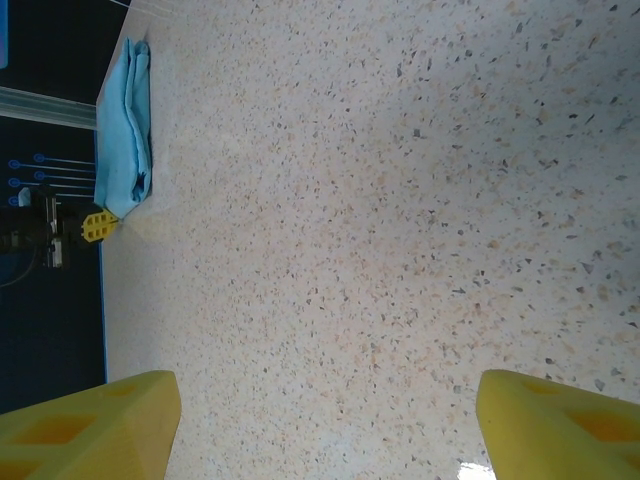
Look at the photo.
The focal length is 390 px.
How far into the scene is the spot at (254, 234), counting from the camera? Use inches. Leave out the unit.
10.8
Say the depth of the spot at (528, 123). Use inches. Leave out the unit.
5.1
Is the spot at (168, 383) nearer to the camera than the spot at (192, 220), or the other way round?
spot at (168, 383)
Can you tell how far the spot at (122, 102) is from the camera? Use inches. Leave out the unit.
19.2
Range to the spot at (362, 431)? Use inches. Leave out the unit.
7.5
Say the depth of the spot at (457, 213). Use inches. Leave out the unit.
6.0
